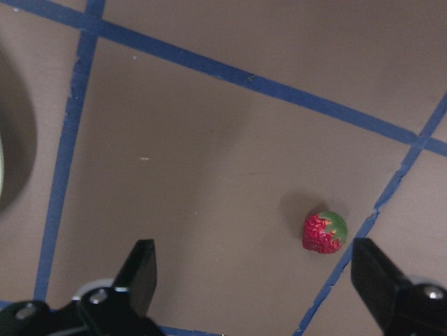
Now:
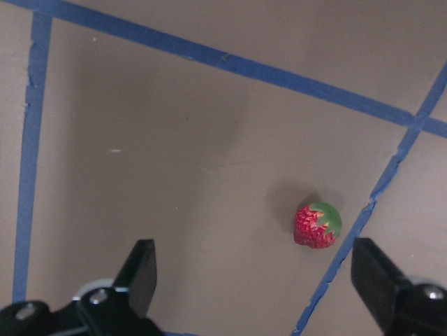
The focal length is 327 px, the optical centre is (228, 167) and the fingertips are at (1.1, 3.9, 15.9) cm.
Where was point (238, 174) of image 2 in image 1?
[255, 183]
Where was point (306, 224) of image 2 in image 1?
[315, 231]
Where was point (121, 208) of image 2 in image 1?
[145, 211]
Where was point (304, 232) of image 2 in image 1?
[312, 238]
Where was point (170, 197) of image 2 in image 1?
[190, 202]
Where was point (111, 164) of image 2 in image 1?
[139, 171]
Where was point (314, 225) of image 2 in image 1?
[323, 232]
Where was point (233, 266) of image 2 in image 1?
[243, 267]
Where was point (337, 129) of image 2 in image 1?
[348, 145]
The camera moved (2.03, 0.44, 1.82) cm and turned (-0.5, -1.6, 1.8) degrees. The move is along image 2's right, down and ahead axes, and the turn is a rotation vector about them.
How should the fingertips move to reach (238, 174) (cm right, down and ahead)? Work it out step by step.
Match in image 1: (255, 183)
Lens distortion: small
Without the rotation = (255, 183) rotated by (0.5, 1.6, -1.8) degrees = (265, 179)
Disparity in x = 265 - 238 = 27 px
Pixels from centre = 265 - 228 = 37 px
Depth = (focal length × move right - pixels from centre × move ahead) / disparity = (327 × 2.03 - 37 × 1.82) / 27 = (663.81 - 67.34) / 27 = 596.47 / 27 = 22.1 cm
Right of the camera = (x - centre x) × depth / focal length = (238 - 228) × 22.1 / 327 = 0.7 cm
Down from the camera = (y - centre y) × depth / focal length = (174 - 167) × 22.1 / 327 = 0.5 cm
Offset = (right, down, depth) - fingertips = (0.7, 0.5, 22.1) - (1.1, 3.9, 15.9) = (-0.4, -3.4, 6.2) cm
If I closed now, would that point be between the fingertips? no
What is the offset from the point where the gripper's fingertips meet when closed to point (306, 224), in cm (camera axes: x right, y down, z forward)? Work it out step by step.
Match in image 1: (315, 231)
Lens distortion: small
Without the rotation = (315, 231) rotated by (0.5, 1.6, -1.8) degrees = (327, 226)
Disparity in x = 327 - 306 = 21 px
Pixels from centre = 327 - 228 = 99 px
Depth = (focal length × move right - pixels from centre × move ahead) / disparity = (327 × 2.03 - 99 × 1.82) / 21 = (663.81 - 180.18) / 21 = 483.63 / 21 = 23.0 cm
Right of the camera = (x - centre x) × depth / focal length = (306 - 228) × 23.0 / 327 = 5.5 cm
Down from the camera = (y - centre y) × depth / focal length = (224 - 167) × 23.0 / 327 = 4.0 cm
Offset = (right, down, depth) - fingertips = (5.5, 4.0, 23.0) - (1.1, 3.9, 15.9) = (4.4, 0.1, 7.1) cm
If I closed now, would that point be between the fingertips? no
